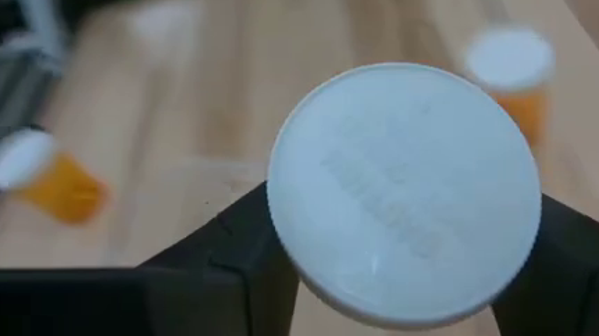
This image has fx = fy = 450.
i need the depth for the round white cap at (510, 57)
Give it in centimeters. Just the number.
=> 24.0
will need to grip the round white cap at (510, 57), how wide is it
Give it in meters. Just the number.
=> 0.044
